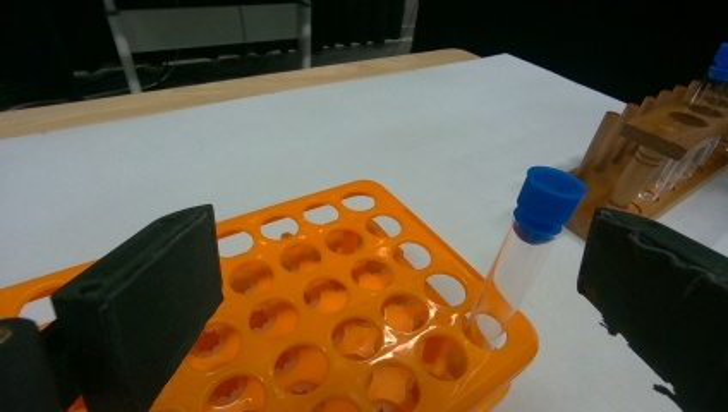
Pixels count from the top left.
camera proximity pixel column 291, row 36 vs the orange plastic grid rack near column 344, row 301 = the orange plastic grid rack near column 344, row 301
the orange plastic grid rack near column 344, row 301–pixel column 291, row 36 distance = 72 inches
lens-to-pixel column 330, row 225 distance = 7 inches
